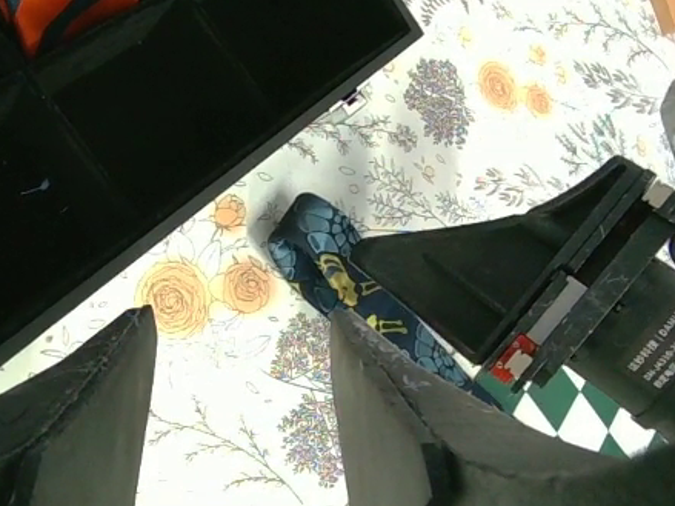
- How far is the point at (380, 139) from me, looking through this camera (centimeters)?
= 41.0
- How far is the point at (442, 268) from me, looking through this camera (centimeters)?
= 29.7
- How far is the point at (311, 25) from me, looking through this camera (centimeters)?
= 33.5
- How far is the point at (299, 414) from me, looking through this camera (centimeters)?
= 34.4
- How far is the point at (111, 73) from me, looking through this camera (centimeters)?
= 29.5
